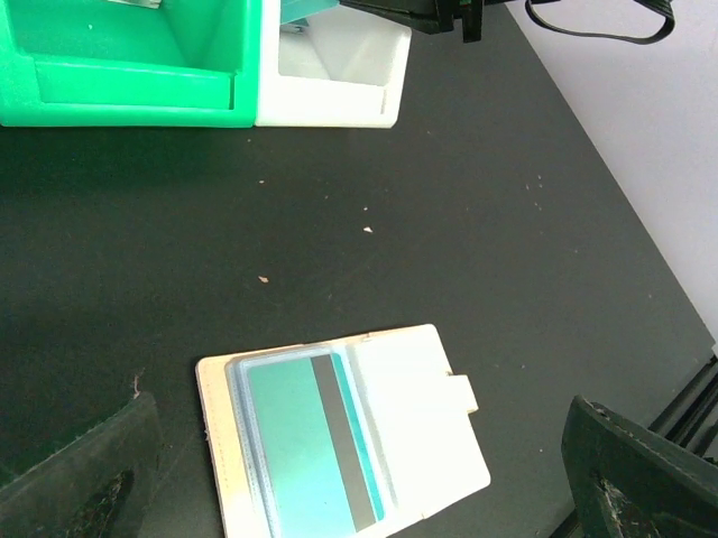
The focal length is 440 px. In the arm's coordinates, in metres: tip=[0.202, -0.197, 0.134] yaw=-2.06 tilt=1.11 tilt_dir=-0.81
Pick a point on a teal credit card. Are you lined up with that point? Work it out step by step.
Teal credit card: pixel (300, 423)
Spot straight below the gripper: (201, 484)
Gap right in the image ≈ 0.039 m
Gap up in the image ≈ 0.030 m
Image right, in the arm's axes = (cos(yaw), sin(yaw)) = (cos(-2.06), sin(-2.06)) = (-0.470, -0.883)
Image up, in the arm's axes = (-sin(yaw), cos(yaw)) = (0.883, -0.470)
Move = gap right · image right + gap up · image up = 0.039 · (-0.470, -0.883) + 0.030 · (0.883, -0.470) = (0.008, -0.049) m
New position = tip + move = (0.202, -0.197) + (0.008, -0.049) = (0.210, -0.246) m
Length of the move = √(0.008² + (-0.049)²) = 0.050 m
Lined up (within 0.02 m)? 0.050 ≥ 0.02, so no
